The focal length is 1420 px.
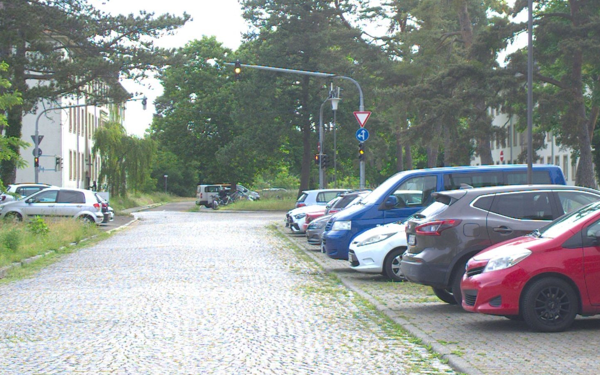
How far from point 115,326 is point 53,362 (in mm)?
3173

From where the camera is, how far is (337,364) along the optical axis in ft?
40.3

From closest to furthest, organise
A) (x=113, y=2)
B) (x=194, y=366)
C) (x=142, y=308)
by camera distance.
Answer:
1. (x=194, y=366)
2. (x=142, y=308)
3. (x=113, y=2)

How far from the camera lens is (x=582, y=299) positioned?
15032mm

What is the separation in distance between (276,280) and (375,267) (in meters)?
1.86

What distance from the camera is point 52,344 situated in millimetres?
13857

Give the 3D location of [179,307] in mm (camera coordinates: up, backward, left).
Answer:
(-1472, -17467, 1483)

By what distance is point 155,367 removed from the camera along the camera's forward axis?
38.8 feet

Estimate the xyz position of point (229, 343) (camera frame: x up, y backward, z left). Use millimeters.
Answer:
(-1499, -13681, 676)

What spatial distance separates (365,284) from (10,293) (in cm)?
586

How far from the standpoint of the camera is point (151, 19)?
69486 millimetres

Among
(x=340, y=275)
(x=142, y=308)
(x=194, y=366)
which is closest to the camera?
(x=194, y=366)

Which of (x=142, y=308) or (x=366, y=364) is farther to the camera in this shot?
(x=142, y=308)

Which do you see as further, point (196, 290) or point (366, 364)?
point (196, 290)

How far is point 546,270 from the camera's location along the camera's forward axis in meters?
15.0

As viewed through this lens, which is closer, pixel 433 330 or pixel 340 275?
pixel 433 330

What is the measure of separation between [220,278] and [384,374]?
1208 cm

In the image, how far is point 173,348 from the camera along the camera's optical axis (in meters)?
13.4

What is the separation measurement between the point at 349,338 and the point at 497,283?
1837 mm

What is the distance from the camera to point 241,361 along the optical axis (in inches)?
484

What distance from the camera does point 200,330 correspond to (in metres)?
14.9

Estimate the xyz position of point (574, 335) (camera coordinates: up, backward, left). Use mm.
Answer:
(-1545, -14847, -2878)

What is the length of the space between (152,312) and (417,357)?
177 inches
